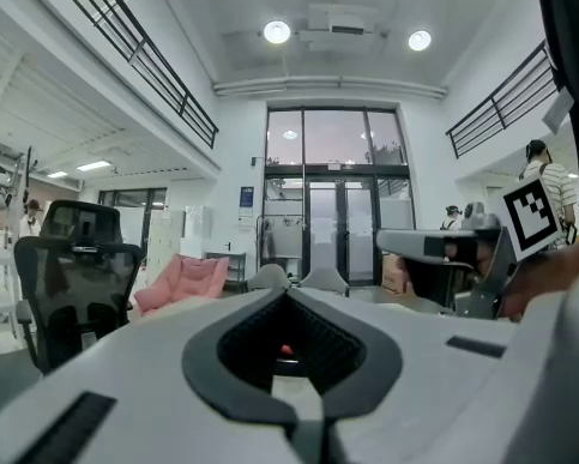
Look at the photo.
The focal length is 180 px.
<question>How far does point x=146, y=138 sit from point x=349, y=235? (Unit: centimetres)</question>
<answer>The distance is about 413.1cm.</answer>
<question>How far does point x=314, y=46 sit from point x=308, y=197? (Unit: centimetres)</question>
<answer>The distance is about 341.3cm.</answer>
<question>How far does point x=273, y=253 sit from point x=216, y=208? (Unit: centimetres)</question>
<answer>The distance is about 156.3cm.</answer>
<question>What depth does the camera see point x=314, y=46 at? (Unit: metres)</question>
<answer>Approximately 2.673m.</answer>
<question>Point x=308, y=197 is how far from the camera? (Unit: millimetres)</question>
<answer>Estimated at 3944mm.</answer>
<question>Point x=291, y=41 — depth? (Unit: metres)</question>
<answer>The depth is 2.799m.</answer>
